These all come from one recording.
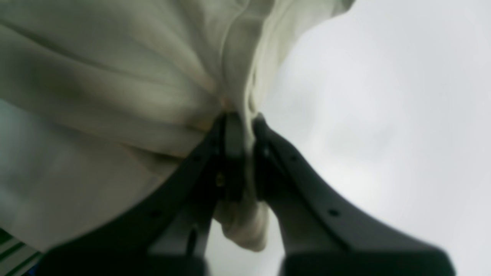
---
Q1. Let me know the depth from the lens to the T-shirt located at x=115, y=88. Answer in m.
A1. That's 0.119 m.

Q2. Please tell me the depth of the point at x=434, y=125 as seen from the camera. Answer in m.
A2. Estimated at 0.198 m.

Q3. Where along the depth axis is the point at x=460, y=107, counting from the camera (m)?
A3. Around 0.199 m.

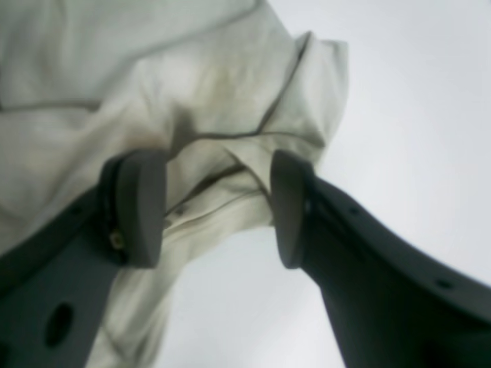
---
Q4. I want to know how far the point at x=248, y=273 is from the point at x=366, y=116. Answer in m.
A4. About 0.182 m.

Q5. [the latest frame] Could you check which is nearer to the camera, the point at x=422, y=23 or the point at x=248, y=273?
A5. The point at x=248, y=273 is closer to the camera.

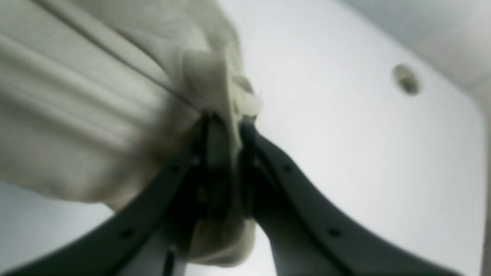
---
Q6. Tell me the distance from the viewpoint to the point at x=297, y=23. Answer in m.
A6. Close to 0.440 m.

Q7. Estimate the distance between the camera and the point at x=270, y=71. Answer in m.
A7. 0.385 m or so.

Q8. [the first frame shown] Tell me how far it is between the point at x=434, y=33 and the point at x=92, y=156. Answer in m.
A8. About 0.295 m apart.

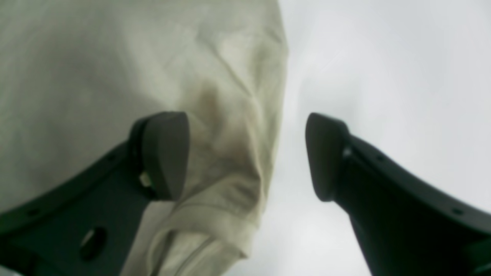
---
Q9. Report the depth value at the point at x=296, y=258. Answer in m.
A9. That's 0.200 m.

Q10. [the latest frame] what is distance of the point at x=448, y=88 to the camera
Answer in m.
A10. Its depth is about 0.225 m.

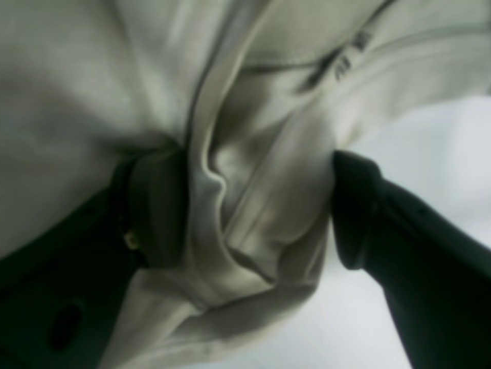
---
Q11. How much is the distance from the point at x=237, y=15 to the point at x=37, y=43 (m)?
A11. 0.075 m

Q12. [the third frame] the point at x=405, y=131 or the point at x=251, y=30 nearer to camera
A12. That would be the point at x=251, y=30.

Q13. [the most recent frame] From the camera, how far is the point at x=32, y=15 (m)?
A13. 0.103 m from the camera.

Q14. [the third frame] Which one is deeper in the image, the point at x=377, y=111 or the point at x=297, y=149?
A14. the point at x=377, y=111

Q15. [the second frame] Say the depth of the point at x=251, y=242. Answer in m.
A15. Roughly 0.220 m.

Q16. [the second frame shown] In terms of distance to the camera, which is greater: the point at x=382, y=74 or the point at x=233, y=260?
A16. That would be the point at x=382, y=74.

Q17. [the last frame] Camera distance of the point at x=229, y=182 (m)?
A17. That's 0.100 m.

